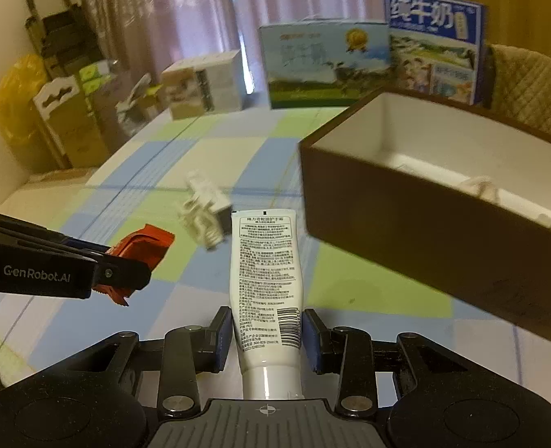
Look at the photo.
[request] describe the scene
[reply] A table with a pale blue and green checked covering fills most of the view, with black gripper parts along the bottom edge. A white labelled container stands upright in front, an open box sits to the right, and an orange object is on the left. More boxes and colourful pictures or panels are in the background.
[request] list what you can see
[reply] A white labelled container, an open brown box, an orange object, a black cylindrical part, a checked table covering, background boxes, a picture-like panel and black gripper parts.
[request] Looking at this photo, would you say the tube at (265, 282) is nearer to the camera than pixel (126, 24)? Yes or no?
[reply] Yes.
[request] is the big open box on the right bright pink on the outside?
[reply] No, the outside of that box is dark brown.
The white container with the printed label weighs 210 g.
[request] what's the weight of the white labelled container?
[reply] 210 g
